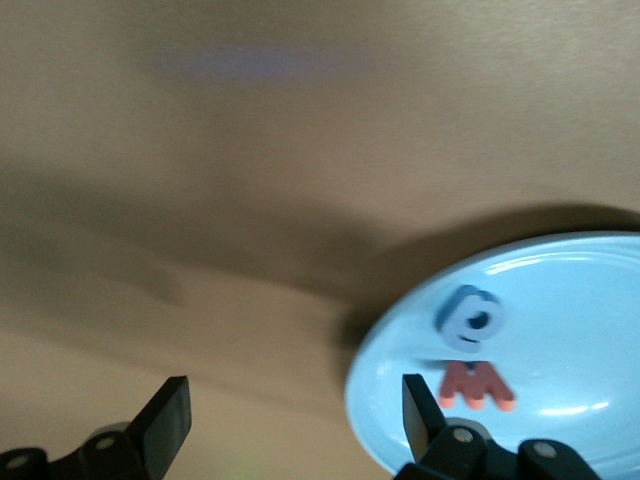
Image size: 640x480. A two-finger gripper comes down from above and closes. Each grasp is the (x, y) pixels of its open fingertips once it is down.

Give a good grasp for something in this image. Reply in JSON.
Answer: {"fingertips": [[400, 373], [541, 376]]}

